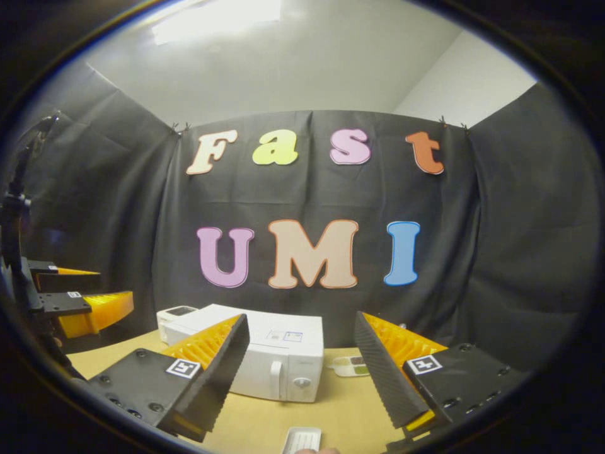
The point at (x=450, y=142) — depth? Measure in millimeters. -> 793 millimeters, roughly.
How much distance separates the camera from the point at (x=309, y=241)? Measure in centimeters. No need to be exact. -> 81 centimeters.
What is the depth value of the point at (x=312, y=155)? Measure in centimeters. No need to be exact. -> Looks like 89 centimeters.
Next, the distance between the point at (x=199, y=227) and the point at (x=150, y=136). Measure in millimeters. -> Straight line: 718 millimeters.
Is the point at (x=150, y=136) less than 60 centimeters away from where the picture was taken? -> No
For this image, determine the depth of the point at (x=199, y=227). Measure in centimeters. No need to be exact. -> Maybe 86 centimeters.
